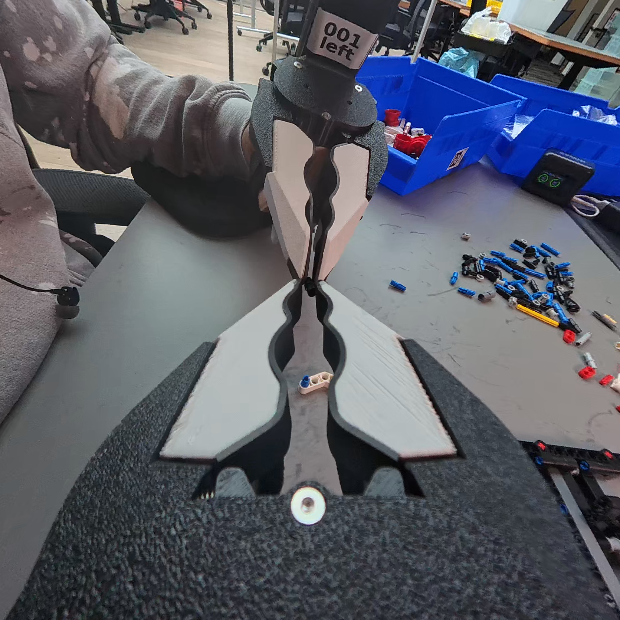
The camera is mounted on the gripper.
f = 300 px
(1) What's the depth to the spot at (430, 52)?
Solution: 4107 mm.
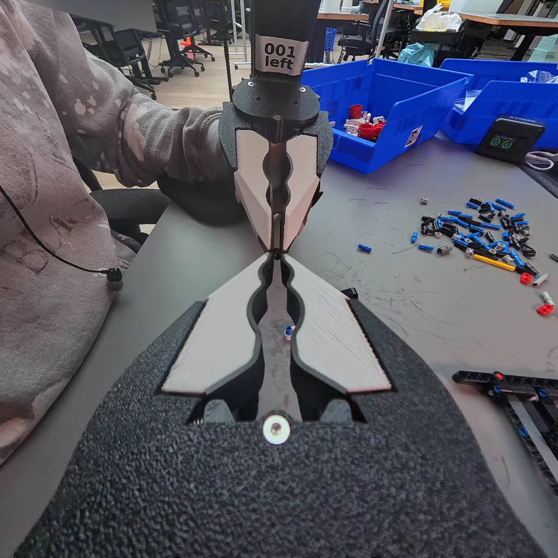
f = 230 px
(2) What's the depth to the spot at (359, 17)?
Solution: 1992 mm.
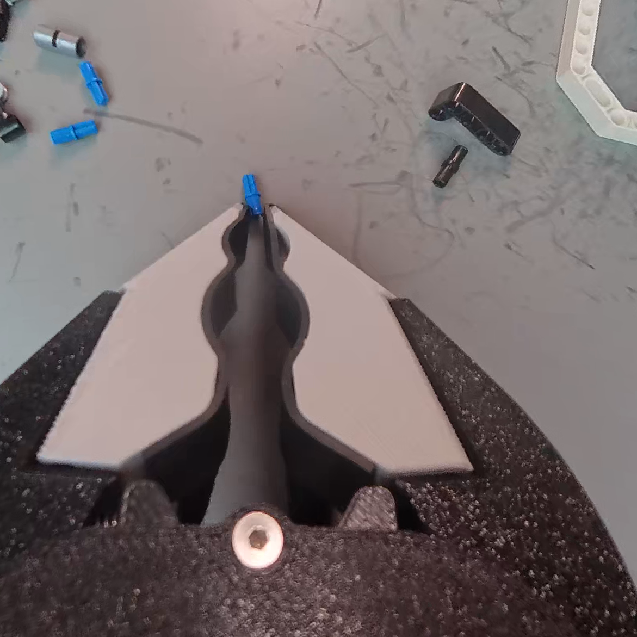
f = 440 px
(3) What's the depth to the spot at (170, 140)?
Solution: 145 mm.
